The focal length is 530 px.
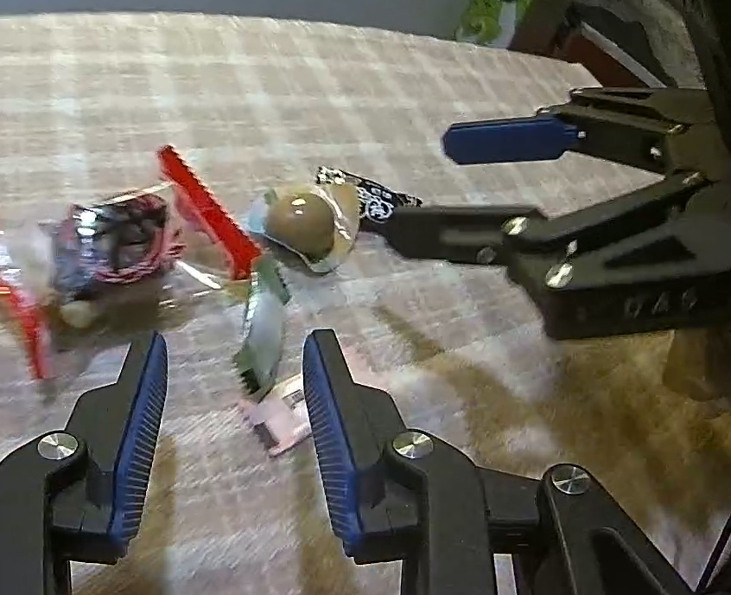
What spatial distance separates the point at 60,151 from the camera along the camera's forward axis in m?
0.183

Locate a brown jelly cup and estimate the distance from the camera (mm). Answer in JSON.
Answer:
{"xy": [306, 217], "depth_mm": 199}

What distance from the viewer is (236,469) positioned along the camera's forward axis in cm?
14.9

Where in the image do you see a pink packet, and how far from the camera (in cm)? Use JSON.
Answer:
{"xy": [276, 412], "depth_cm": 16.2}

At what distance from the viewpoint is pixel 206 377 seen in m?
0.162

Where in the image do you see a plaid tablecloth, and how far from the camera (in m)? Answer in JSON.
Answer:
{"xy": [91, 84], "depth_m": 0.211}

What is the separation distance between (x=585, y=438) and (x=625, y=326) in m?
0.110

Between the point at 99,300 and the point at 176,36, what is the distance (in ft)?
0.628

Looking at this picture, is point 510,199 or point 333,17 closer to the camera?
point 510,199

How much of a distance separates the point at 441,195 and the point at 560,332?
0.154 meters

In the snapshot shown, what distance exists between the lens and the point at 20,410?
5.03 inches

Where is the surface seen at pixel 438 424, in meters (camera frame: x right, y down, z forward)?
(0.027, 0.045, 0.187)

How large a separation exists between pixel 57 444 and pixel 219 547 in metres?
0.076

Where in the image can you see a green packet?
[263, 325]

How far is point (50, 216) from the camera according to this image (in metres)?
0.166

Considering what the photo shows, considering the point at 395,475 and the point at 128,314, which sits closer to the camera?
the point at 395,475

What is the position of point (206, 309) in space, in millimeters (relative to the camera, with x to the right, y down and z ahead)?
(-54, 5, 176)

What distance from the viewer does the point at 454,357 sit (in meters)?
0.209

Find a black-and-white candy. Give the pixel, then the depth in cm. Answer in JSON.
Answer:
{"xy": [366, 196], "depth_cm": 22.9}

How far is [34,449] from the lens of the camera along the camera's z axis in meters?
0.071

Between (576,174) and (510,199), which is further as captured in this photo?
(576,174)

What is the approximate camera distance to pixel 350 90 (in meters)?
0.293
